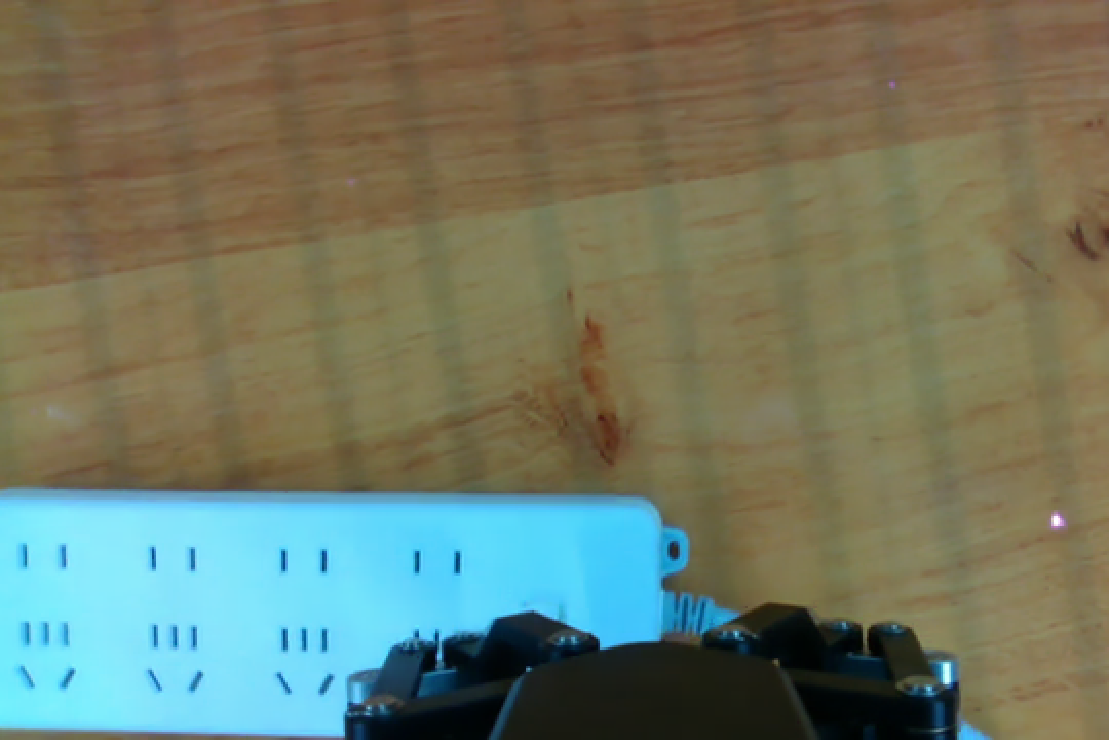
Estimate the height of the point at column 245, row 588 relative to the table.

It's 2.9 cm up.

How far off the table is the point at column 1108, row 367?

It's 0.0 cm up.

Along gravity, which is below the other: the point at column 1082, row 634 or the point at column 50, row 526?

It's the point at column 1082, row 634.

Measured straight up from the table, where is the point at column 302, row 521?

It's 2.8 cm up.

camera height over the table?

The camera is at 31.8 cm.

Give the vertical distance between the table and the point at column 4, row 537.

It's 2.9 cm up.

